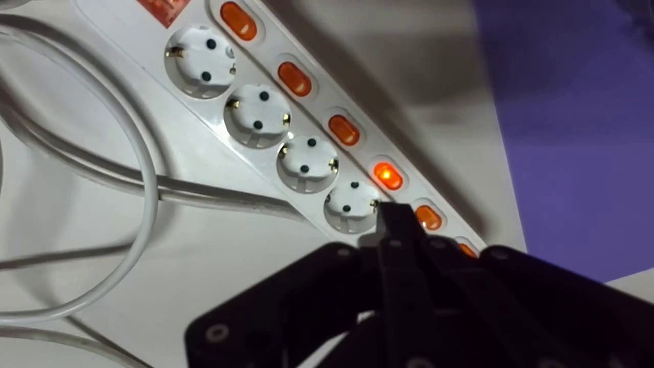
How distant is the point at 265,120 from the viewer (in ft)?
0.791

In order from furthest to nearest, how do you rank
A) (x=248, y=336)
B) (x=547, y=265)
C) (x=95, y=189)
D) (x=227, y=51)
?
1. (x=95, y=189)
2. (x=227, y=51)
3. (x=547, y=265)
4. (x=248, y=336)

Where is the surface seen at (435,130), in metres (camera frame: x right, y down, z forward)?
(0.076, -0.040, 0.268)

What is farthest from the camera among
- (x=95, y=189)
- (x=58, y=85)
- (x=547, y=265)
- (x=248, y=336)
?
(x=95, y=189)

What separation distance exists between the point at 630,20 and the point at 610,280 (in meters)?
0.214

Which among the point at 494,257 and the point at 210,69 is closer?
the point at 494,257

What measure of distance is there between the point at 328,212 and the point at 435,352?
18.9 cm

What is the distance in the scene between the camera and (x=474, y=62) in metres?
0.250

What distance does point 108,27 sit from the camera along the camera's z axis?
20.0 centimetres

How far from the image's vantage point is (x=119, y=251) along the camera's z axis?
301mm

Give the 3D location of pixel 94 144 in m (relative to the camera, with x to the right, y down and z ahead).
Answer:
(-0.166, -0.030, 0.265)

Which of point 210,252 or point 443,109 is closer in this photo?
point 443,109

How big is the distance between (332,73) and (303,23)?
0.117 ft

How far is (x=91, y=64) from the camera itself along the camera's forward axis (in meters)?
0.244

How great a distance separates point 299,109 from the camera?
222 mm

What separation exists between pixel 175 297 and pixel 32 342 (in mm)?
139

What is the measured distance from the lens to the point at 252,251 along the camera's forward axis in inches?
11.98

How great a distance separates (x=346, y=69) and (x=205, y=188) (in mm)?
134

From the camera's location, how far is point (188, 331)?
0.084 metres

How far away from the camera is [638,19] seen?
0.240 meters

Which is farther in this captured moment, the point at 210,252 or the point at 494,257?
the point at 210,252

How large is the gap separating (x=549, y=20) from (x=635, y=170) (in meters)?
0.138

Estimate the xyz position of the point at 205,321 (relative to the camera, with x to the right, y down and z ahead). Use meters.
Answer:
(-0.029, 0.032, 0.089)
